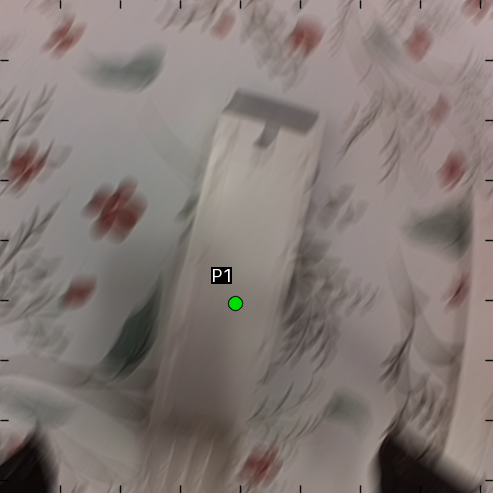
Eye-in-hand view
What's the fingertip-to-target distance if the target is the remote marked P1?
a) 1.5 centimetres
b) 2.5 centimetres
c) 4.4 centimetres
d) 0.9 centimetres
c
